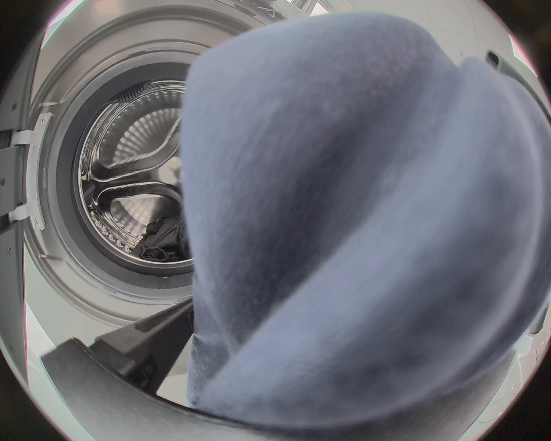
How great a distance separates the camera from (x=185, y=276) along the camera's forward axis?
0.207 metres

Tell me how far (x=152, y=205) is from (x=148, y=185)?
0.202ft

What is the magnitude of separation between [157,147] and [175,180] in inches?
4.16

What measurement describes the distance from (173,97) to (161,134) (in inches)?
4.22

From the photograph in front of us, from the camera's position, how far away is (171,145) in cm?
32.1

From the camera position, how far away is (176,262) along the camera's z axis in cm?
22.4

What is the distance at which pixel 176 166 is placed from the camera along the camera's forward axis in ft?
1.155

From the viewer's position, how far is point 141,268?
0.177 m

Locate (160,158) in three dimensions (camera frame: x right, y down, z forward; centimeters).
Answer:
(-30.4, -16.4, 31.7)

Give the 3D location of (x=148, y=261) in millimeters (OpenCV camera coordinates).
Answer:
(-207, 69, 194)

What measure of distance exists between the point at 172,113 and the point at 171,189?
8.43 inches

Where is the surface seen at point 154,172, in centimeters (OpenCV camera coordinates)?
(-32.4, -12.6, 32.2)

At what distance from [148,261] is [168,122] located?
35.4cm

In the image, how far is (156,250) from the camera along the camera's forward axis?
0.219m

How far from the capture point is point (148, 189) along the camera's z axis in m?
0.328

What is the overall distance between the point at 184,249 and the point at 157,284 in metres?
0.093

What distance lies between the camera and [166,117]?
0.964 feet

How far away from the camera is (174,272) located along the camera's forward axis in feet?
0.671
